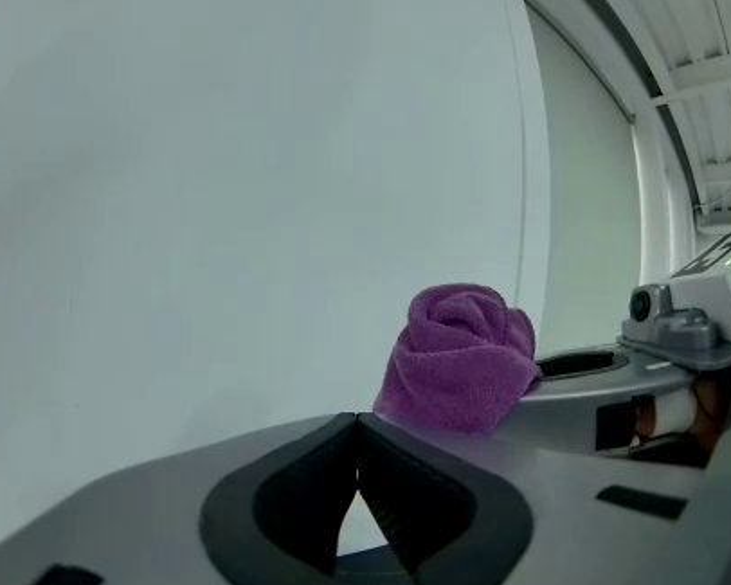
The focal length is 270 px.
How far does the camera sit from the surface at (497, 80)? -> About 16.3 in.
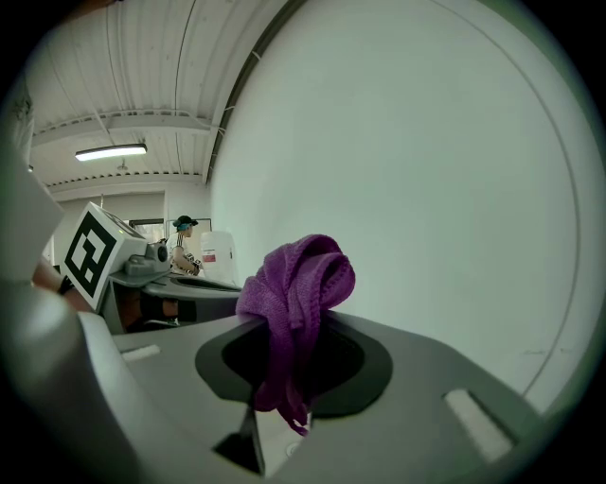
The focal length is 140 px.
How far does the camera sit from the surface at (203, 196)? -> About 126.7 in.
